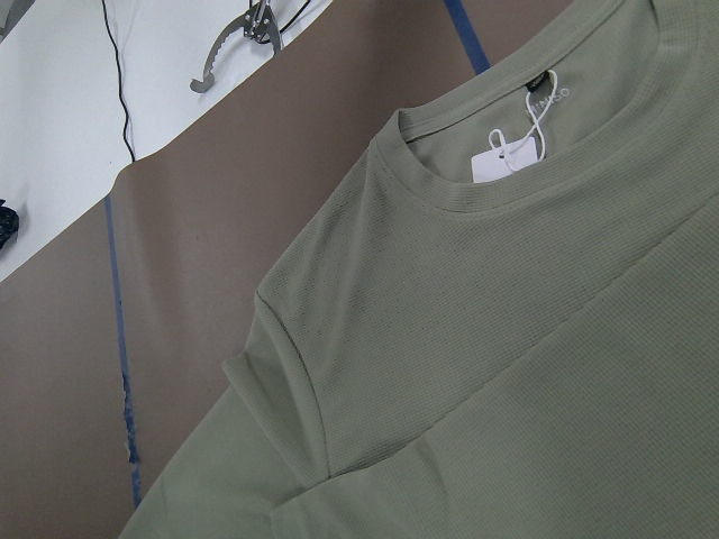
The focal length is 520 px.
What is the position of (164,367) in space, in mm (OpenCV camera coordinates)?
(-172, 88, 455)

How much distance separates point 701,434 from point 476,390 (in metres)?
0.11

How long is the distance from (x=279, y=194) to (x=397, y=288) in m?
0.14

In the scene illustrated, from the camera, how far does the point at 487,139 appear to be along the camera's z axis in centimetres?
32.6

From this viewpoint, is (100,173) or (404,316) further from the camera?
(100,173)

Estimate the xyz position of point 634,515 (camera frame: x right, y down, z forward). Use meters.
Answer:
(0.129, 0.117, 0.244)

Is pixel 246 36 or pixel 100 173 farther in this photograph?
pixel 100 173

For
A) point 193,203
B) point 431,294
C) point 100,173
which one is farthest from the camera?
point 100,173

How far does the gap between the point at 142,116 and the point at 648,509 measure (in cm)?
74.6

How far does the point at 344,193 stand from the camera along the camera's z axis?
37.9 centimetres

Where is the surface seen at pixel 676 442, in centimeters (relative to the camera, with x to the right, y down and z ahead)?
(14.7, 8.2, 24.1)

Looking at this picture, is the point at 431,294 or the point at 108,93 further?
the point at 108,93

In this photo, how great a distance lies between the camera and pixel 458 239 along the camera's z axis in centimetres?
32.3

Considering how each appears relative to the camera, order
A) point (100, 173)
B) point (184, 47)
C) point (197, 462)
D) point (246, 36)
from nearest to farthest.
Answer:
point (197, 462)
point (246, 36)
point (184, 47)
point (100, 173)

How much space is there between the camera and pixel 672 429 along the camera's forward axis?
0.24 metres

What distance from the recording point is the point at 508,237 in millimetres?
305

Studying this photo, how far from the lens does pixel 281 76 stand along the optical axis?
0.44m

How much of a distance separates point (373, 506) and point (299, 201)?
0.22 meters

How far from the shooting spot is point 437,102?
0.35 meters

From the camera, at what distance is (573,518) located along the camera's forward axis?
0.26 meters

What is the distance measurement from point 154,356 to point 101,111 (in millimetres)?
517

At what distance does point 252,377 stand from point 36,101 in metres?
0.85

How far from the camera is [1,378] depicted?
61.1 centimetres
